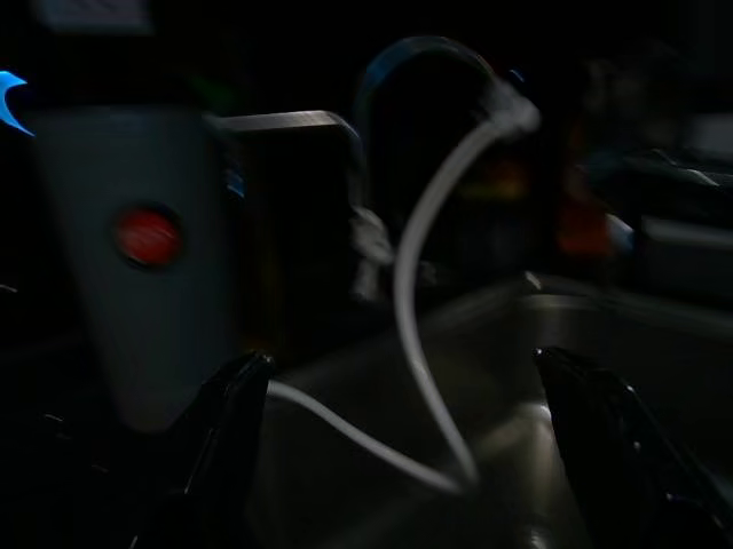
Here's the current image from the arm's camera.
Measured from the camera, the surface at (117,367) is 33.9 cm away.
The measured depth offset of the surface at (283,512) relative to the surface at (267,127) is 7.7 cm.
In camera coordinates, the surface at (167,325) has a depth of 33.5 cm.
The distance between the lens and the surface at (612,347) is 58.7 cm.
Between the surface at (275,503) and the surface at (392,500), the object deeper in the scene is the surface at (392,500).
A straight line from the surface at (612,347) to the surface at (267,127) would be 49.6 cm long.
